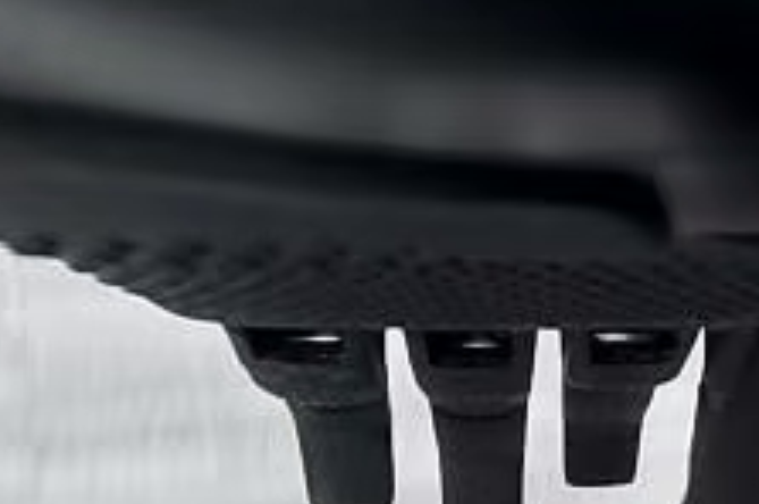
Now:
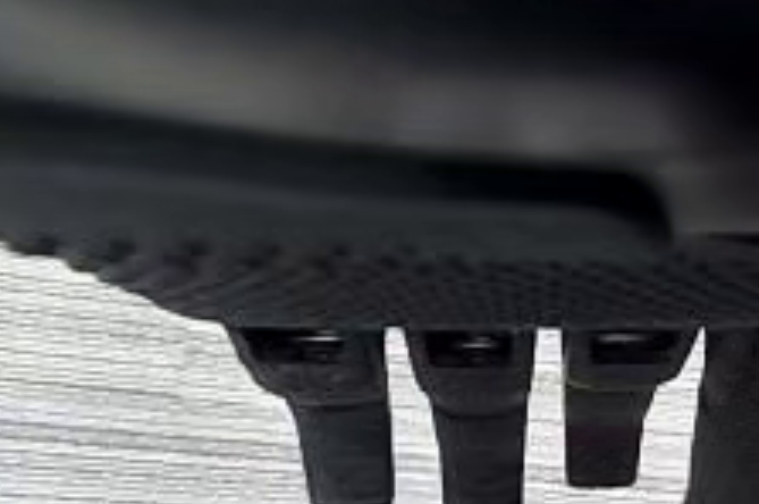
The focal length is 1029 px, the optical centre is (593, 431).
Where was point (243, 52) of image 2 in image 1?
on the gripper
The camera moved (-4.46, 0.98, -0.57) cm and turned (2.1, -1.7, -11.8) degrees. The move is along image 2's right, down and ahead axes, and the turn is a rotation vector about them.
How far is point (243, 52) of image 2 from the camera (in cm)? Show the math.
Same point in image 1: it moves with the camera, so can't triangulate
Estimated depth ≈ 5.6 cm
